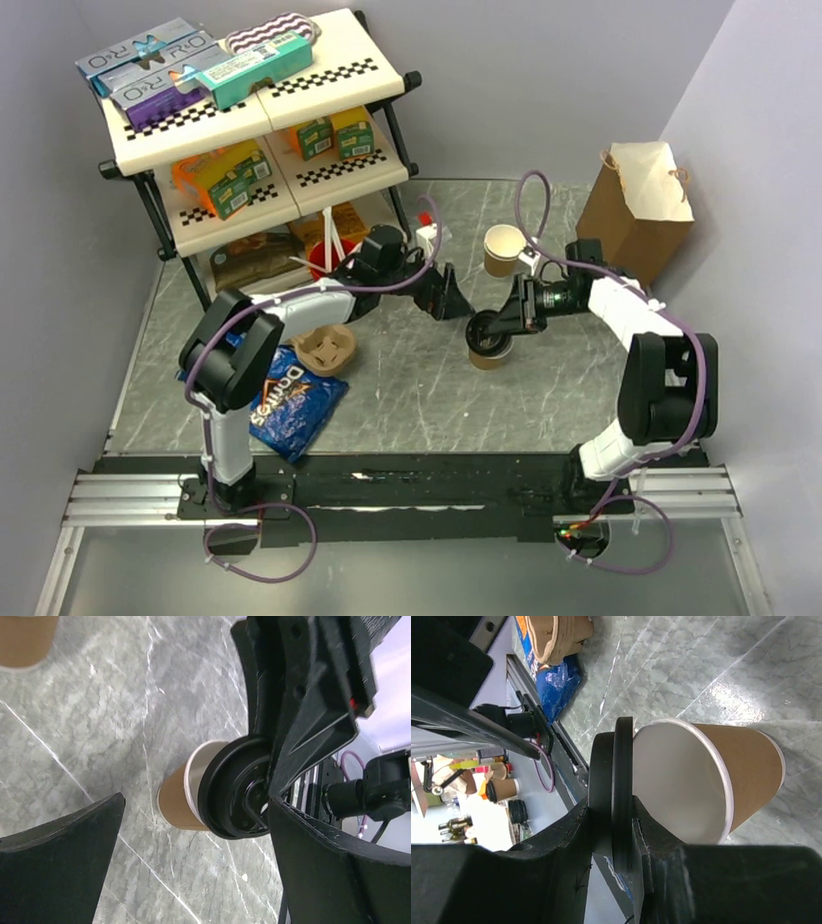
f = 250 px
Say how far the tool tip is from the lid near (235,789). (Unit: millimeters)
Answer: About 34 millimetres.
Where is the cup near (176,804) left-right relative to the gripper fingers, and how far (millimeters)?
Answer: Left by 20 millimetres.
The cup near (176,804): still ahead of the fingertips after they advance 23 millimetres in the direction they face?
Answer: Yes.
